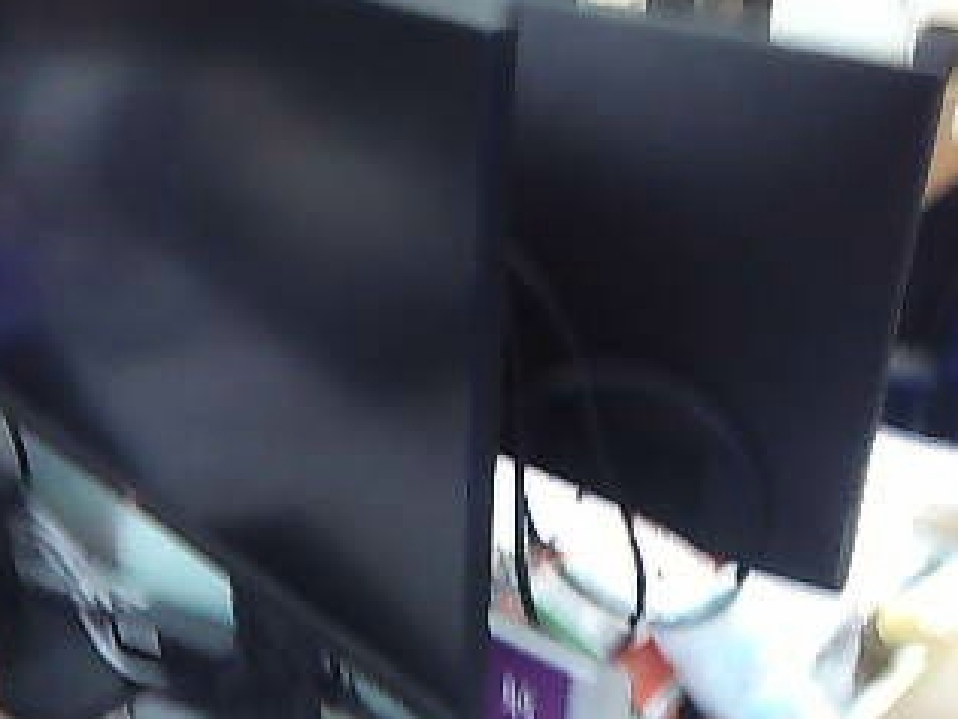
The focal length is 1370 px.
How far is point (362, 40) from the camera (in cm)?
53.2
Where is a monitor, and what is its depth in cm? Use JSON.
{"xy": [716, 186], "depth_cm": 78.2}
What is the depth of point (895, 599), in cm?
97.7
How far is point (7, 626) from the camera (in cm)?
111.2
